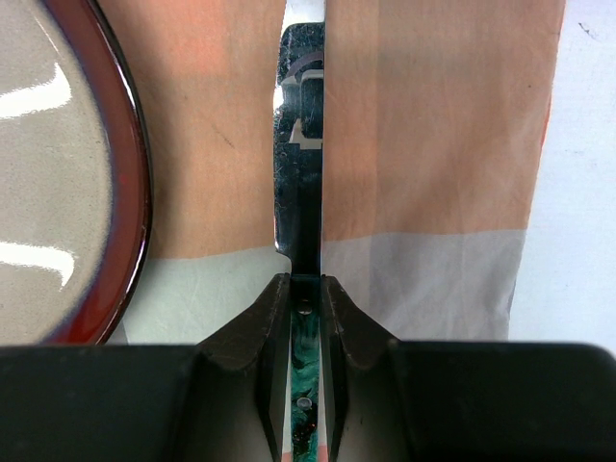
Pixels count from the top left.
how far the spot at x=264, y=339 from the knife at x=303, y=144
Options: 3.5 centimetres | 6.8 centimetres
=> 6.8 centimetres
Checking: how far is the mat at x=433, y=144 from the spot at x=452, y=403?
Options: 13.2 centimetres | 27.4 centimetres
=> 13.2 centimetres
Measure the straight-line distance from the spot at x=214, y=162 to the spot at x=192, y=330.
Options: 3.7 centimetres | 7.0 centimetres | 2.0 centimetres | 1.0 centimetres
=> 7.0 centimetres
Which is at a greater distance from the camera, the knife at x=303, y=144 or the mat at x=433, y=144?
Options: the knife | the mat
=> the mat
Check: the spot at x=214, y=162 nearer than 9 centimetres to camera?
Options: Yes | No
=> No
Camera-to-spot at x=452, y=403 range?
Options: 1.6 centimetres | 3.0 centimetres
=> 3.0 centimetres
